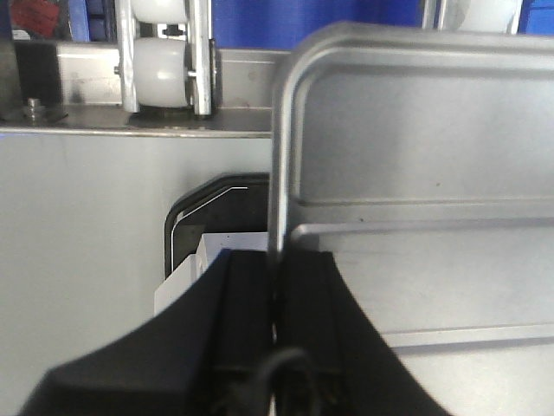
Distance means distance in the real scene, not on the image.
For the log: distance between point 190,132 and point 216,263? I'd say 119mm.
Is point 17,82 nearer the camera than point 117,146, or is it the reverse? The closer one is point 17,82.
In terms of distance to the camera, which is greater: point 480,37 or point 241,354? Point 480,37 is deeper.
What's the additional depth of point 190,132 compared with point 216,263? My estimate is 106mm.
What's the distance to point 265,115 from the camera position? It's roughly 237mm from the lens.
